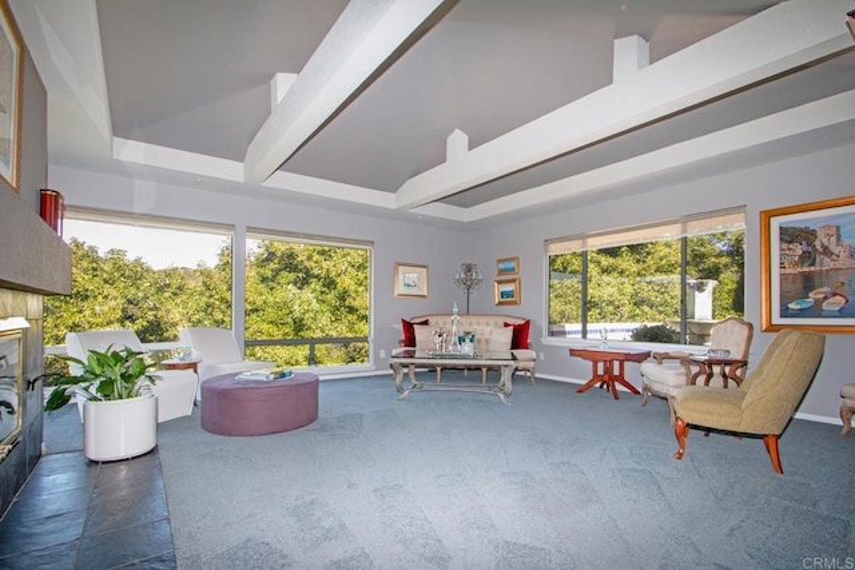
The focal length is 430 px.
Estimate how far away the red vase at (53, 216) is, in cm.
277.3
